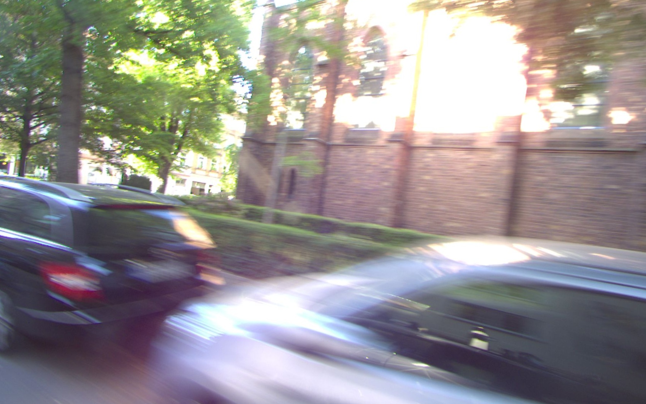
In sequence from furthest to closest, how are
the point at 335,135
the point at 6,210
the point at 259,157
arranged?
the point at 259,157 → the point at 335,135 → the point at 6,210

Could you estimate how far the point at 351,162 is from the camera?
2039 cm

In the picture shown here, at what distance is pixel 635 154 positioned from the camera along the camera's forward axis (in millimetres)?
13720

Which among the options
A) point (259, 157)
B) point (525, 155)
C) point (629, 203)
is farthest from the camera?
point (259, 157)

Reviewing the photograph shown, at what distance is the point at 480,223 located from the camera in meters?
16.5

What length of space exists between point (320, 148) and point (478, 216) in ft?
29.2

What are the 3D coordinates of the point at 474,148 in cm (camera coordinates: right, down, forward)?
(683, -233, 1683)

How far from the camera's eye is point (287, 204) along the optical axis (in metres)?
22.5

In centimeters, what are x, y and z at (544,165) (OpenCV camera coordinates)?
(914, -146, 1526)

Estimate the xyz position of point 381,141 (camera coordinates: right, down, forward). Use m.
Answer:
(3.07, -3.00, 19.49)

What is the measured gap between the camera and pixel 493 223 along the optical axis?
49.4ft

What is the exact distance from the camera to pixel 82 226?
3.20 metres

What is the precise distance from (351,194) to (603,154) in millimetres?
11111

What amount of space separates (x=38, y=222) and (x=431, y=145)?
1686 centimetres

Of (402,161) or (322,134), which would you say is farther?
(322,134)

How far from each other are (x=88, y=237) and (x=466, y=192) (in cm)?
1620

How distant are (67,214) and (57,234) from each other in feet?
0.59

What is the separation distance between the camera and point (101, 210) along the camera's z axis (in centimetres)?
337

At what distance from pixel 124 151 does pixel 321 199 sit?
12187 millimetres

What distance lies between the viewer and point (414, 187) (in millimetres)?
18302

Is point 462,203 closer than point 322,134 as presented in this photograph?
Yes

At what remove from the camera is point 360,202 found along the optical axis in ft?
65.1
